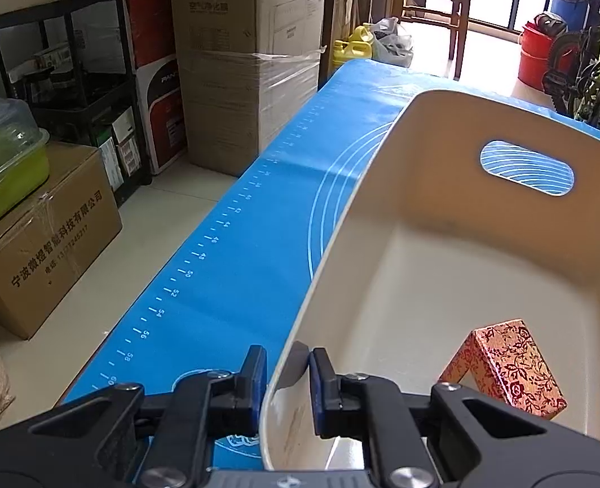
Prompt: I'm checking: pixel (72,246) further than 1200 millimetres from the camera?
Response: No

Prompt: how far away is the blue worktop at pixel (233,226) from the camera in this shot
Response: Close to 334 millimetres.

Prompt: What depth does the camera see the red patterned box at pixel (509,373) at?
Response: Close to 170 millimetres.

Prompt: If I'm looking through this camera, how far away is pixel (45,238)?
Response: Depth: 730 millimetres.

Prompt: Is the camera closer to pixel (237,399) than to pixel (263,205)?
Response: Yes

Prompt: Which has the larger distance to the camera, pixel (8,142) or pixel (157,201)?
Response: I think pixel (157,201).

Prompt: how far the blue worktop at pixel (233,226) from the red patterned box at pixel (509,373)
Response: 234 millimetres or so.

